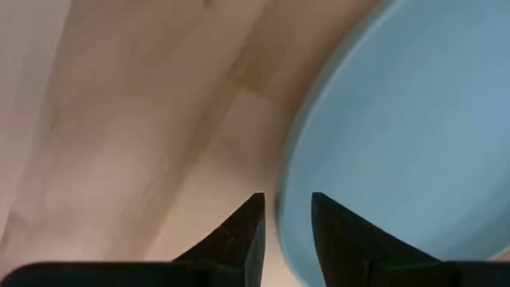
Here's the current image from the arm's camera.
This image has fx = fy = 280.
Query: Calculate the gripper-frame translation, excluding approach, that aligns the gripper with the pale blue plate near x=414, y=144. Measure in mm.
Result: right by 62 mm / up by 13 mm
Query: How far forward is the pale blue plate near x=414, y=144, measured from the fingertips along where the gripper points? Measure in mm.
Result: 33 mm
